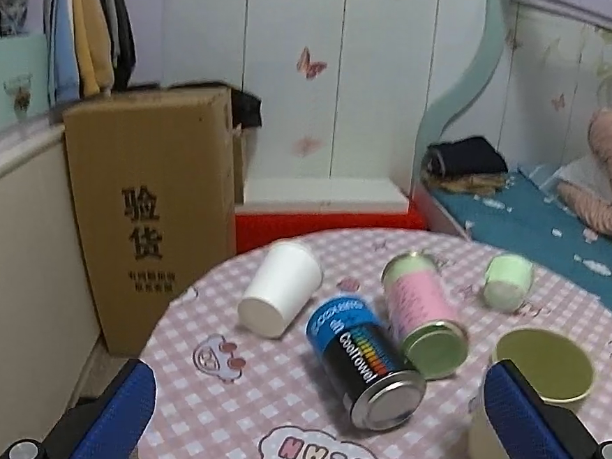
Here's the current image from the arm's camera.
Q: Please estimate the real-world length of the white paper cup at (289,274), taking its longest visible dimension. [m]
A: My estimate is 0.106 m.
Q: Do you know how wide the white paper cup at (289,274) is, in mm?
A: About 58 mm, judging by the image.
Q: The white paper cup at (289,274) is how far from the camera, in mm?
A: Looks like 435 mm.
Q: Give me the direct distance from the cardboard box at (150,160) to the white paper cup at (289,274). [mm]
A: Straight line: 781 mm.
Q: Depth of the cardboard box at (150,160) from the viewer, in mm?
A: That's 1049 mm.
